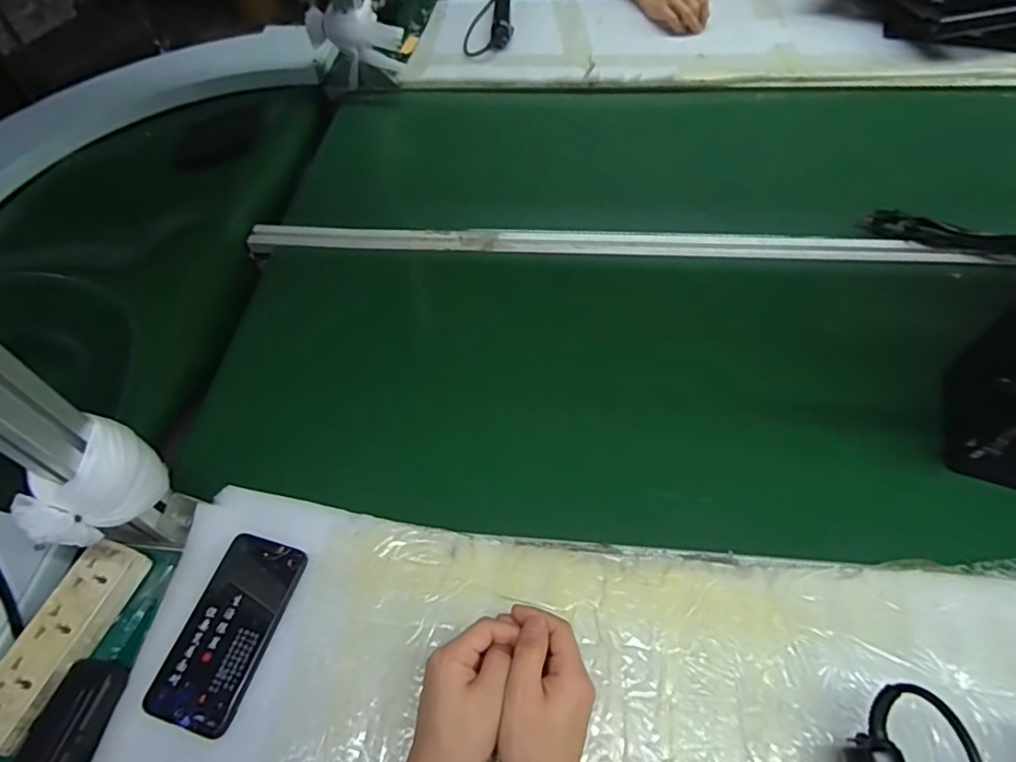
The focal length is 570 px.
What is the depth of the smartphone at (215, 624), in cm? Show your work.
Edges: (270, 539), (179, 726)
Real span across the line of sight ≈ 18.1 cm
Apparent span = √((270 − 179)² + (726 − 539)²) = 208 px
Distance = focal length × real span ÷ apparent span = 570 × 18.1 ÷ 208 = 49.6 cm
